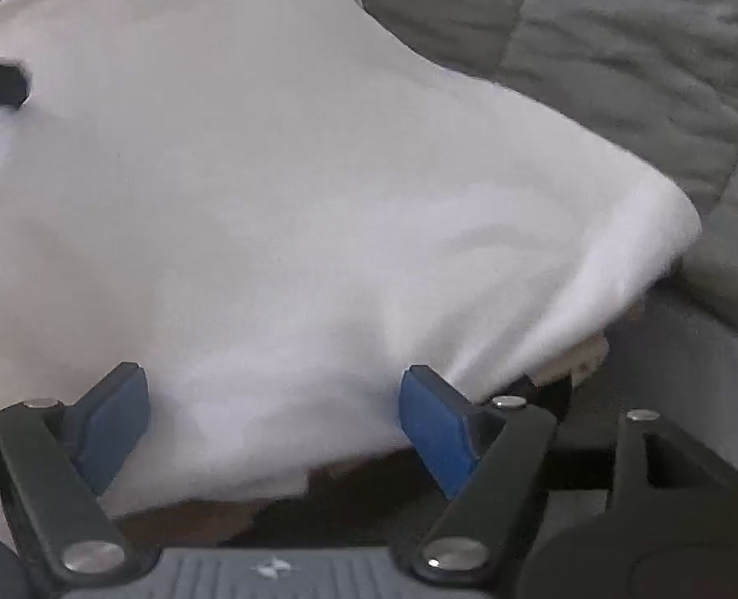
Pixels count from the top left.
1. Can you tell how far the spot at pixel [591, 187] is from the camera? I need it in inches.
7.8
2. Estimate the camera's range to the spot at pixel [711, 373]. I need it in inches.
9.4
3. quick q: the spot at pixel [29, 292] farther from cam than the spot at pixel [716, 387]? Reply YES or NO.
NO
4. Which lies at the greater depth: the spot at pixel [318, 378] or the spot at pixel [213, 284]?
spot at pixel [213, 284]
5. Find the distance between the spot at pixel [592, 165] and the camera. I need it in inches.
8.0
